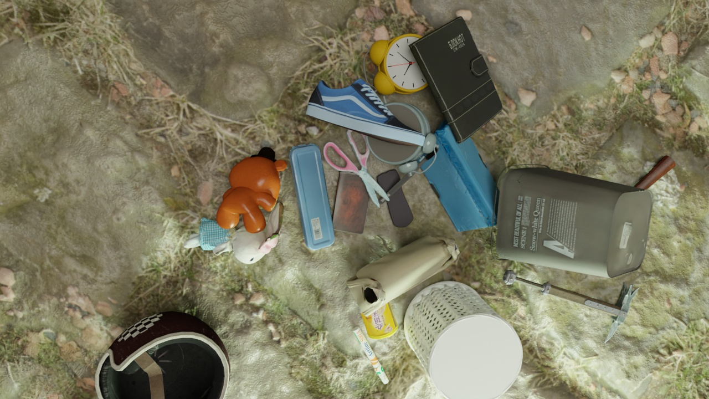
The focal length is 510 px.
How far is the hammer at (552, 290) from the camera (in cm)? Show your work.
Edge pixels: (505, 271), (614, 334)
True size across the view ≈ 28.2 cm
Size in pixels = sqrt((614 - 505)^2 + (334 - 271)^2) = 126 px
Distance from the camera = focal length * true size / size in pixels = 510 * 28.2 / 126 = 114.1 cm
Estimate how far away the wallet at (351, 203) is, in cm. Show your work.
Edge pixels: (357, 175), (347, 232)
True size across the view ≈ 12.0 cm
Size in pixels = sqrt((357 - 347)^2 + (232 - 175)^2) = 58 px
Distance from the camera = focal length * true size / size in pixels = 510 * 12.0 / 58 = 105.5 cm
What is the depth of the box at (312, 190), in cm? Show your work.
Edge pixels: (302, 144), (321, 249)
True size across the view ≈ 21.3 cm
Size in pixels = sqrt((321 - 302)^2 + (249 - 144)^2) = 107 px
Distance from the camera = focal length * true size / size in pixels = 510 * 21.3 / 107 = 101.5 cm
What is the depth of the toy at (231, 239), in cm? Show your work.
Edge pixels: (183, 246), (281, 225)
True size across the view ≈ 19.5 cm
Size in pixels = sqrt((281 - 183)^2 + (246 - 225)^2) = 100 px
Distance from the camera = focal length * true size / size in pixels = 510 * 19.5 / 100 = 99.5 cm
